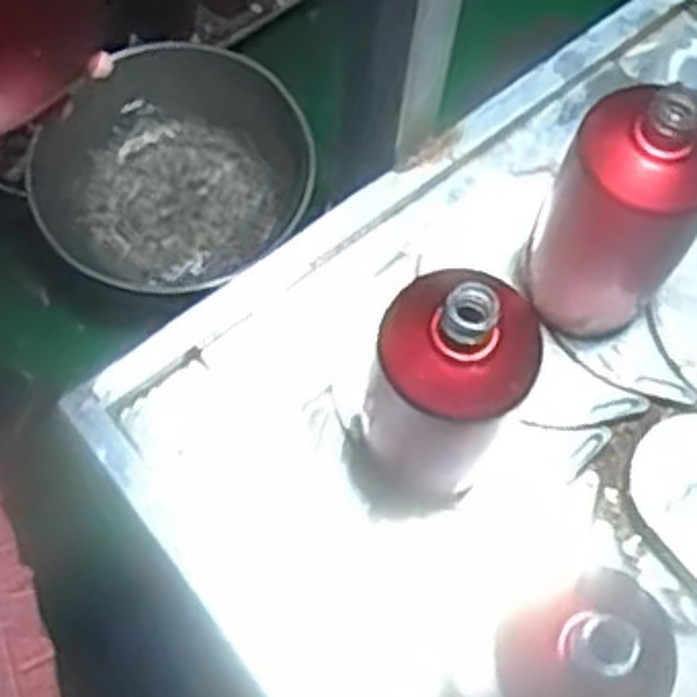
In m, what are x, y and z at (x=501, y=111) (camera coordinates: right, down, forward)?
(0.102, -0.158, 0.773)

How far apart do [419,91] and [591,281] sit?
15.9 cm

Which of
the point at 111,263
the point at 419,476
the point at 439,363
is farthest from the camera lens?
the point at 111,263

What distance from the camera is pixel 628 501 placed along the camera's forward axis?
2.322 ft

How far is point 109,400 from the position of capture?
2.313 feet

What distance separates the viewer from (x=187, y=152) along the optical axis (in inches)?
56.05

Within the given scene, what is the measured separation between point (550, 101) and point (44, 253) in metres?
0.989

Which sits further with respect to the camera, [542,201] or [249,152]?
[249,152]

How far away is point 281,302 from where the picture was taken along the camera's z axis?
0.748m

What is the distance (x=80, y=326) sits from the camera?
5.386 feet

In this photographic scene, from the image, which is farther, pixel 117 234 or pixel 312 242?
pixel 117 234

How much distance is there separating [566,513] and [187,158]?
855mm

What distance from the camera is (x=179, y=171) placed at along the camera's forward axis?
1423mm

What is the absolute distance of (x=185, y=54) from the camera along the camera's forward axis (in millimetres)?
1381

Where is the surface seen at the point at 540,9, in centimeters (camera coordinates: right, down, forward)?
(28.6, -50.7, 173.2)

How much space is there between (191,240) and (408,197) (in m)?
0.674

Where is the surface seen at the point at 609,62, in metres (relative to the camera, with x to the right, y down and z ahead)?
(0.184, -0.202, 0.822)

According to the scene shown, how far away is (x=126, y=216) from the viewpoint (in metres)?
1.399

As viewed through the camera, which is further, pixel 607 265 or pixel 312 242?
pixel 312 242

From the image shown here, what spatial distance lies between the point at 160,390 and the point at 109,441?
51 mm

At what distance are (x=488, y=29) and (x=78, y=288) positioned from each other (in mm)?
730

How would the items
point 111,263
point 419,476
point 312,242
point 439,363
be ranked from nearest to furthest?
point 439,363 < point 419,476 < point 312,242 < point 111,263

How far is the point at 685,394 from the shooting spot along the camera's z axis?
72.4 centimetres
